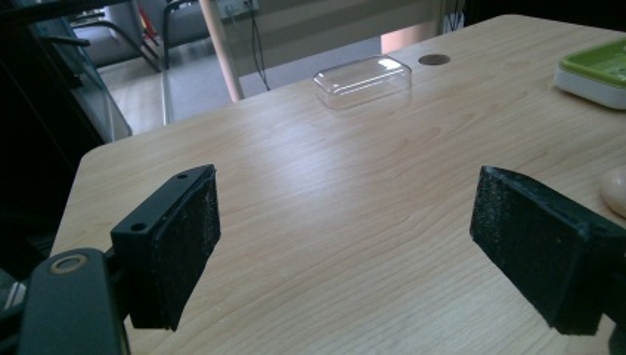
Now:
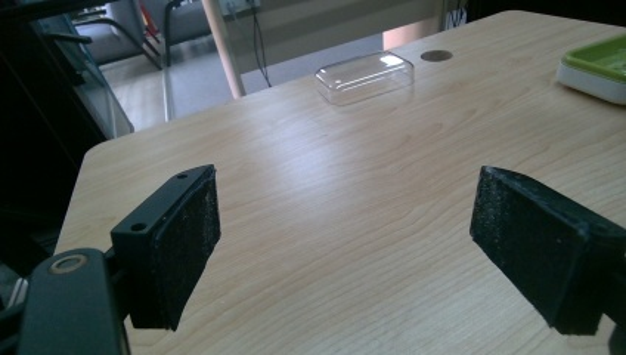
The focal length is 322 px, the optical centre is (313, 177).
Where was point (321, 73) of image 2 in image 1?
[319, 77]
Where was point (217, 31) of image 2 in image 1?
[216, 34]
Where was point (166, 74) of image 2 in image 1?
[164, 77]
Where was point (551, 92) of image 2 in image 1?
[548, 96]
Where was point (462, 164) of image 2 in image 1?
[460, 169]
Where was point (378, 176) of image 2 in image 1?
[376, 181]
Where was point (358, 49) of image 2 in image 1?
[356, 52]
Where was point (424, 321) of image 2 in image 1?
[422, 329]
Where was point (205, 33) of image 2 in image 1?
[204, 36]
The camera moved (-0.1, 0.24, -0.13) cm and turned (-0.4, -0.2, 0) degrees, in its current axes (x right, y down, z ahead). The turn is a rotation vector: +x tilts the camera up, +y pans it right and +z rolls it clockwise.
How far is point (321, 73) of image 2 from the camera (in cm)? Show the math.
Same point in image 1: (319, 77)
Lens distortion: small
With the camera's turn undone = (319, 77) rotated by (0.4, 0.2, 0) degrees = (320, 75)
Parallax in y = 75 − 73 = 2 px, too small to triangulate
Estimated depth ≈ 47.9 cm
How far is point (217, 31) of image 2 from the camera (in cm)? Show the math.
Same point in image 1: (216, 34)
Lens distortion: small
With the camera's turn undone = (216, 34) rotated by (0.4, 0.2, 0) degrees = (217, 31)
Parallax in x = 217 − 217 = 0 px, too small to triangulate
Estimated depth ≈ 141.8 cm
